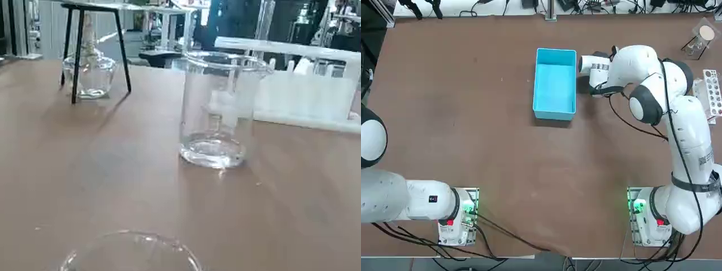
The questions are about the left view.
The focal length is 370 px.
- I need to know which of the rack located at (x=301, y=95) and the point at (x=239, y=166) is farther from the camera.
= rack located at (x=301, y=95)
- Depth to the small black stand located at (x=77, y=68), please. I need it in cm. Digits only.
= 51.3
- Tell me how far into the scene the point at (x=306, y=47) sits, measured from the camera. I need it in cm. Digits only.
= 52.5
- Please identify which of the point at (x=28, y=85) and the point at (x=355, y=242) is nearest the camera.
= point at (x=355, y=242)
- I want to know how far the point at (x=76, y=143) is from the camera. I need it in cm. Digits only.
= 38.6
- Straight-line distance, the rack located at (x=301, y=95) to the point at (x=355, y=242) in cm? Digits only.
= 30.1
- How far into the scene is the point at (x=315, y=73), counting from the camera in cm? Digits only.
= 51.4
